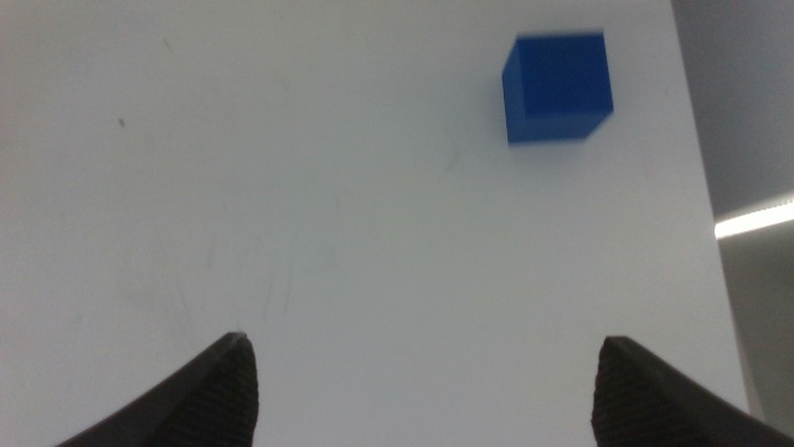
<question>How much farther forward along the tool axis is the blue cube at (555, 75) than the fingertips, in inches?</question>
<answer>Around 8.6 in to go.</answer>
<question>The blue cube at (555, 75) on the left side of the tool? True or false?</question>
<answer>false</answer>
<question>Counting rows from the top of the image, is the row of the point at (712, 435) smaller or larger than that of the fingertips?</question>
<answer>The row number is larger for the point at (712, 435).</answer>
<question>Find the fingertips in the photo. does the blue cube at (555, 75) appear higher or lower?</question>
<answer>The blue cube at (555, 75) is higher in the photo.</answer>
